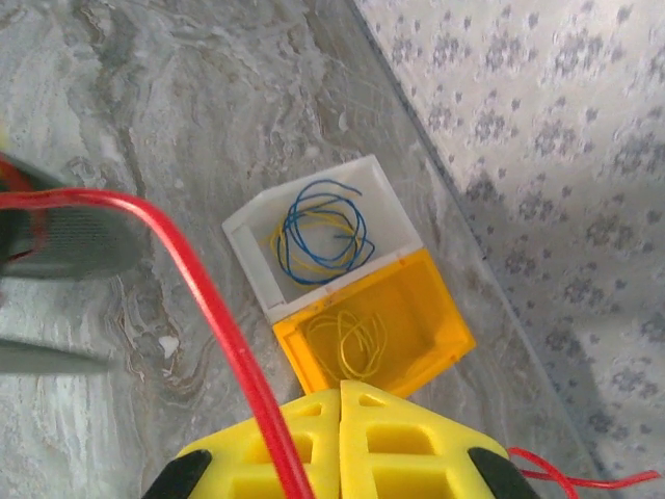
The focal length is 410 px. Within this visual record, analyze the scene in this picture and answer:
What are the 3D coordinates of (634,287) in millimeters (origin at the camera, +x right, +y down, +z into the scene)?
(320, 40, 427)

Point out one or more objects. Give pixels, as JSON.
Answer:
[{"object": "cable", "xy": [208, 303]}]

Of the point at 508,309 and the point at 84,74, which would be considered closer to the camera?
the point at 84,74

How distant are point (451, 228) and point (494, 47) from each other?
230mm

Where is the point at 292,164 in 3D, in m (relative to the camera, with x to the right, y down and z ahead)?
(-0.053, -0.108, 0.517)

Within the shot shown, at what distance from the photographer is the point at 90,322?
1.296 feet

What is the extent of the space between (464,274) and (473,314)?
54 millimetres

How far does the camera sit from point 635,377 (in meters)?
0.462

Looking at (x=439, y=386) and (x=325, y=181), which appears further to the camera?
(x=439, y=386)

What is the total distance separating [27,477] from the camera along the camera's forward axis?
0.346 meters

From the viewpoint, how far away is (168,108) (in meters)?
0.485

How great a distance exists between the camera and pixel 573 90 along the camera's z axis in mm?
410

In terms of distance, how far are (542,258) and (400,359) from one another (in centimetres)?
22.3

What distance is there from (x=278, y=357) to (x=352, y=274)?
0.125 meters

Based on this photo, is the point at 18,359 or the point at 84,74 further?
the point at 84,74

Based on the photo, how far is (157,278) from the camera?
0.426 meters

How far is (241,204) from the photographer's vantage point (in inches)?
18.88

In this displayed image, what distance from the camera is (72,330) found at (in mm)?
388
